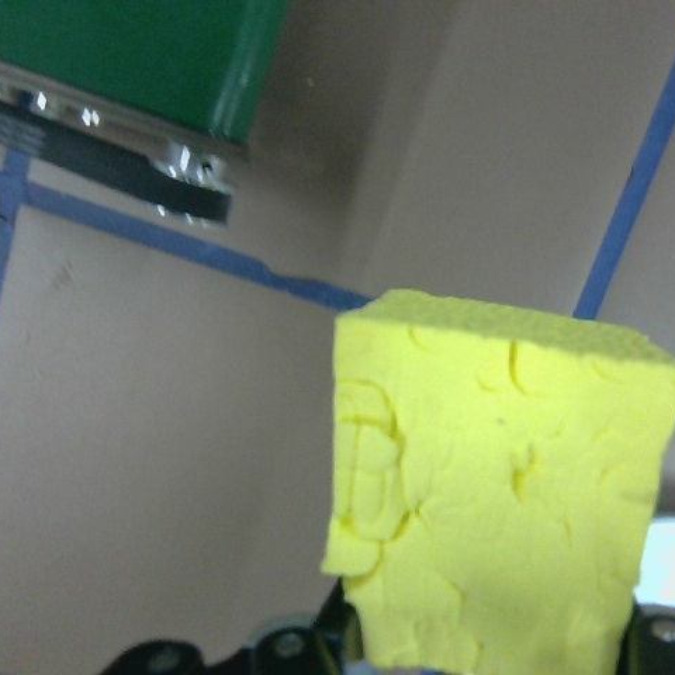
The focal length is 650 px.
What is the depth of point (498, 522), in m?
0.113
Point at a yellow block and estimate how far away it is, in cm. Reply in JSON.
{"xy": [501, 432], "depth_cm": 11.0}
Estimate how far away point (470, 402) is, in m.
0.110
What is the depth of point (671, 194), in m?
0.267
